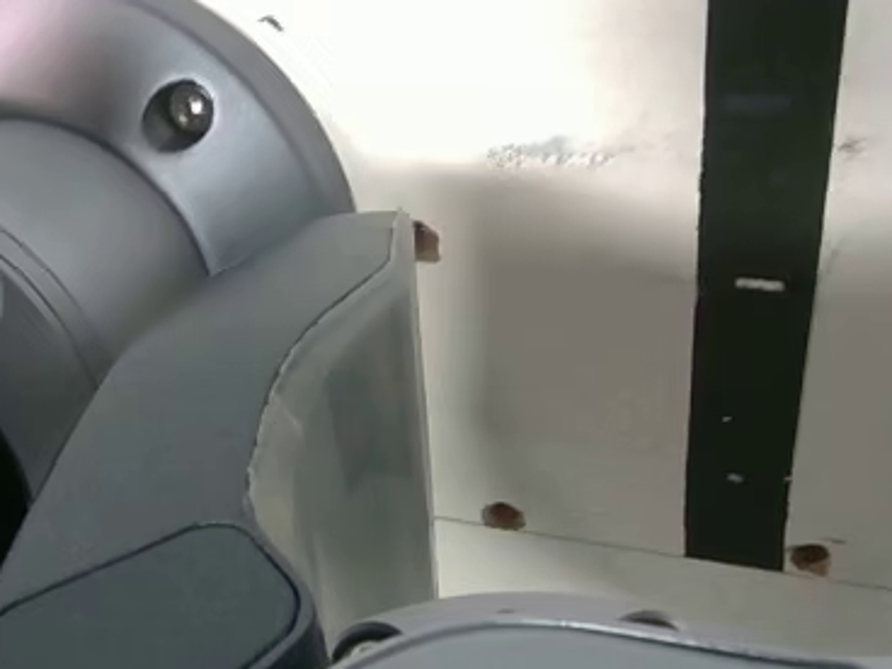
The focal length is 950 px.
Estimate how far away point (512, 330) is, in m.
0.187
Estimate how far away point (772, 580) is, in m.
0.199
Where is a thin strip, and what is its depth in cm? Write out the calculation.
Location: (769, 161)
Opposite edges: (705, 147), (830, 161)
Span in the image = sqrt((830 - 705)^2 + (161 - 147)^2) = 126 px
True span: about 2.0 cm
Distance from the camera = focal length * true span / span in the image = 950 * 2.0 / 126 = 15.1 cm
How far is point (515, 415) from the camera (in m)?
0.198
